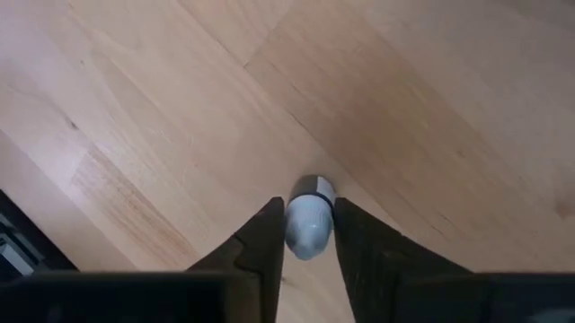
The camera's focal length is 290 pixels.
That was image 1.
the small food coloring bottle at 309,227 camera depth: 9 centimeters
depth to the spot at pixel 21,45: 16 centimeters
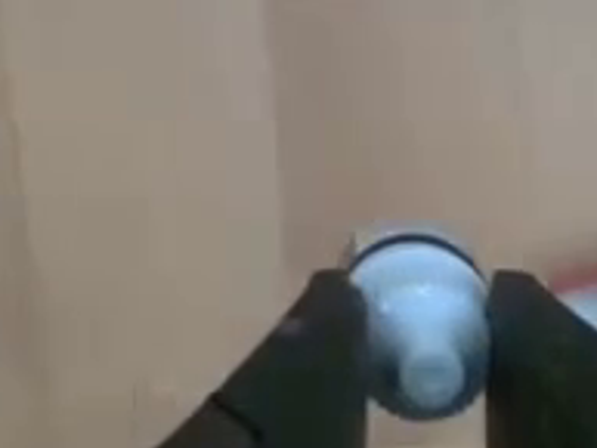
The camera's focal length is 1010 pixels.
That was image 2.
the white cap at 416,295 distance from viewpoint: 10 centimeters
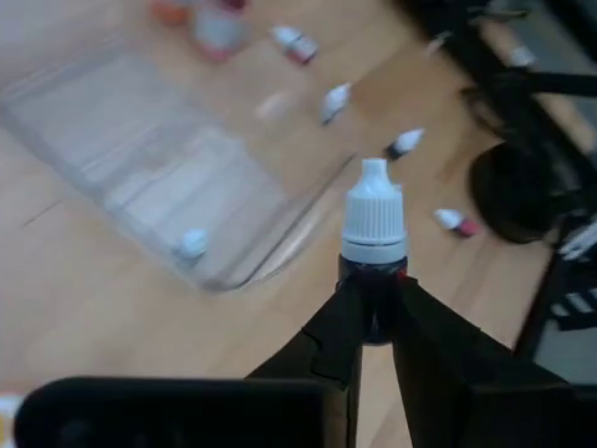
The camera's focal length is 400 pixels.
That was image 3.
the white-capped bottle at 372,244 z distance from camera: 10 centimeters
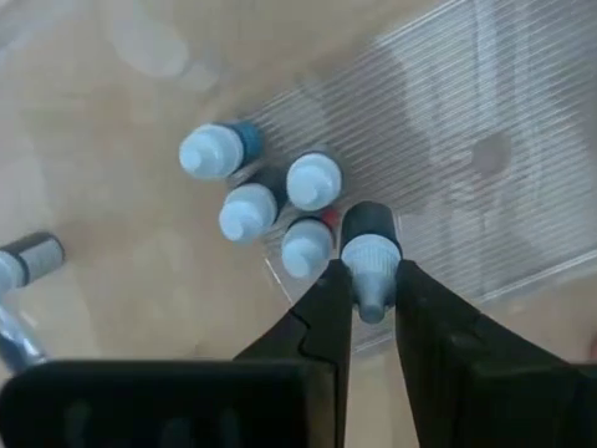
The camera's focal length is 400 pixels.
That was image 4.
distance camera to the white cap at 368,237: 11 centimeters
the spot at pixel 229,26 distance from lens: 15 centimeters
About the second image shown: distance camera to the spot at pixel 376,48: 18 centimeters
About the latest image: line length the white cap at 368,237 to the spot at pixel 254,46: 9 centimeters
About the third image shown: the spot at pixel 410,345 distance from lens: 7 centimeters
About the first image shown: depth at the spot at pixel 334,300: 14 centimeters
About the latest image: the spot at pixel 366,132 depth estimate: 16 centimeters
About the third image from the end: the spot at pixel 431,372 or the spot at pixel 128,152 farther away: the spot at pixel 128,152
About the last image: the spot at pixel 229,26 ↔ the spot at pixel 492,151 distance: 11 centimeters
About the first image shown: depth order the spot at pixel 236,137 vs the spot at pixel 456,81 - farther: the spot at pixel 236,137
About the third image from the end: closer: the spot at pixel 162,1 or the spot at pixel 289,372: the spot at pixel 289,372
